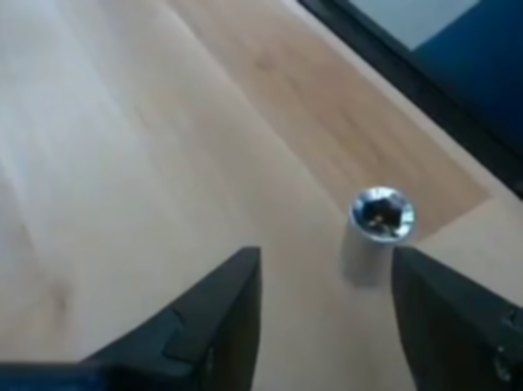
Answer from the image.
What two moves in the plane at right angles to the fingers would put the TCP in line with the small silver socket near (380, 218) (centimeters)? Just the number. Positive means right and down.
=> [1.3, -0.7]
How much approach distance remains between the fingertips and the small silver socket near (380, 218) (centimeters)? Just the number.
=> 1.4
